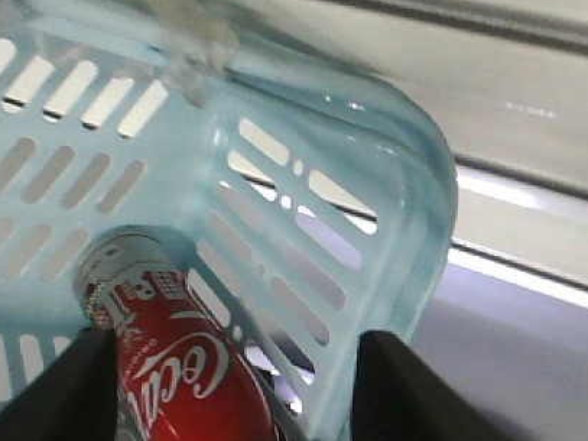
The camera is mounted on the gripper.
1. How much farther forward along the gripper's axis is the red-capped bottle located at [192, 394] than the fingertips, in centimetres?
Counting only the direction the gripper points, the red-capped bottle located at [192, 394] is ahead of the jaw tips by 11.8 centimetres.
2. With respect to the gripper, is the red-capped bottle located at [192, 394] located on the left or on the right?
With respect to the fingers, the red-capped bottle located at [192, 394] is located on the left.
